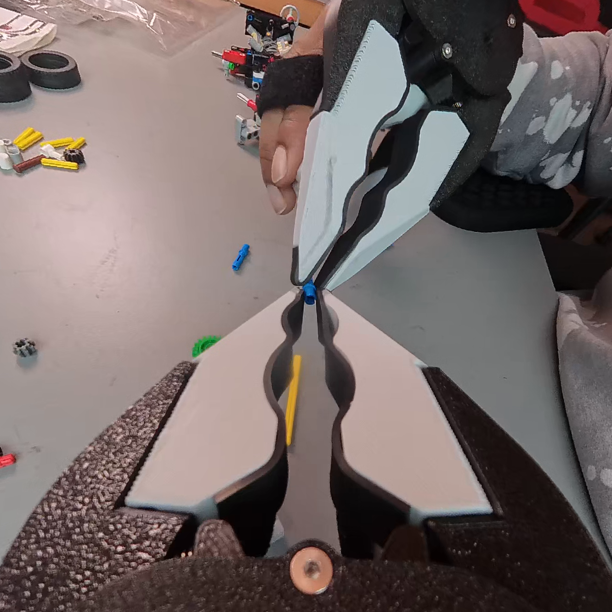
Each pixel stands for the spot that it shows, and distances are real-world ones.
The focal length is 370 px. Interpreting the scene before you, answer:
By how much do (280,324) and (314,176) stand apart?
0.216ft

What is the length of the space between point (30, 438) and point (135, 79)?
14.43 inches

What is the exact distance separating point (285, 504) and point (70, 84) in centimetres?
40.4

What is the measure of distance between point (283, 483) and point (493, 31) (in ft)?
0.661

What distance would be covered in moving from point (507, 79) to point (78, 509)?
0.726ft

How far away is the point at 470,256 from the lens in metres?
0.328

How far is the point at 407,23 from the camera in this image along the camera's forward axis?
0.525 ft

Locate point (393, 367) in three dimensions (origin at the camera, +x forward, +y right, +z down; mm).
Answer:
(94, 23, 17)

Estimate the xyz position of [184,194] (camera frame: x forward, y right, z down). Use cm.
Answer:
(30.1, -9.5, -8.6)

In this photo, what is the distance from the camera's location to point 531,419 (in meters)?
0.233

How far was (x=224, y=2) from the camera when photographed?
1.822 ft

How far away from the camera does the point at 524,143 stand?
12.94 inches

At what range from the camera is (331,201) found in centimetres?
14.7

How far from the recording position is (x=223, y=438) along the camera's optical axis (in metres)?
0.074

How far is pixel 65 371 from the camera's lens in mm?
194

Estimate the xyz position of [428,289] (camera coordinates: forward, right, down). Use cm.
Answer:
(29.1, 9.7, -1.1)

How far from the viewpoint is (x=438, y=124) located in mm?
166

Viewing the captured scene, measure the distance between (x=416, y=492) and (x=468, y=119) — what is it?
0.169 meters
